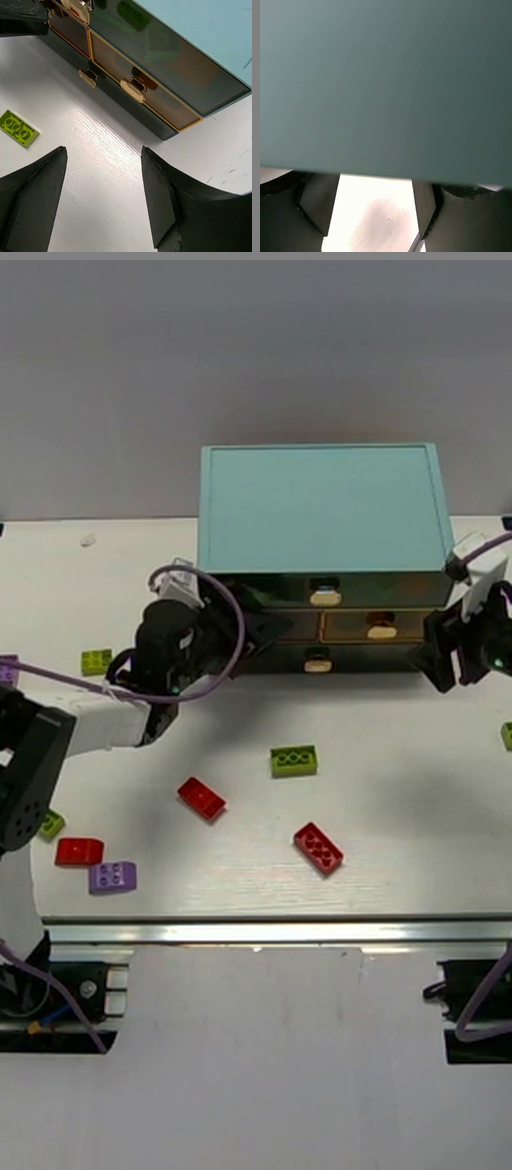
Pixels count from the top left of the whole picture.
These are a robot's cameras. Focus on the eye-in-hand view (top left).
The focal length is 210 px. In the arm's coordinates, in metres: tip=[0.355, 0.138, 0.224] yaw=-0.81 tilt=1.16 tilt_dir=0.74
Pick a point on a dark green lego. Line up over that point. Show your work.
Dark green lego: at (133, 15)
Where the gripper would land: (103, 171)
Offset right in the image ~ 0.021 m
Offset up in the image ~ 0.103 m
Image right, in the arm's axes = (cos(yaw), sin(yaw)) = (cos(-0.81), sin(-0.81)) = (0.689, -0.724)
Image up, in the arm's axes = (-sin(yaw), cos(yaw)) = (0.724, 0.689)
Move = offset right * image right + offset up * image up = 0.021 * (0.689, -0.724) + 0.103 * (0.724, 0.689) = (0.089, 0.056) m
New position = tip + move = (0.355, 0.138) + (0.089, 0.056) = (0.444, 0.194) m
Distance to move = sqrt(0.089**2 + 0.056**2) = 0.105 m
Lined up before the move (within 0.02 m)? 0.105 >= 0.02, so no
